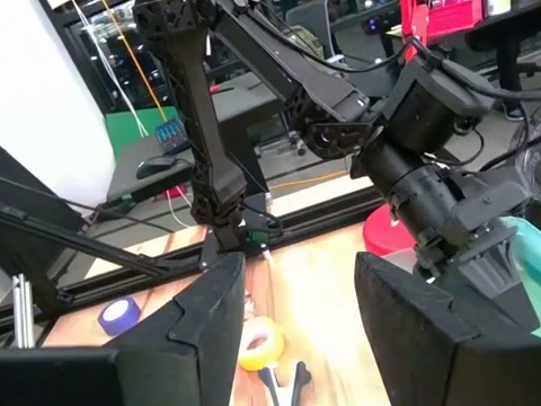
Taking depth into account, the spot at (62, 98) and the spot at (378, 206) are 3591 millimeters apart.
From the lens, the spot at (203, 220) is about 598 millimeters away.
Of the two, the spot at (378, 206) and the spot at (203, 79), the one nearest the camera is the spot at (203, 79).
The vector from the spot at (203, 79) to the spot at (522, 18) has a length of 2790 millimeters.
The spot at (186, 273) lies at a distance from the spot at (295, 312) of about 247 millimeters.
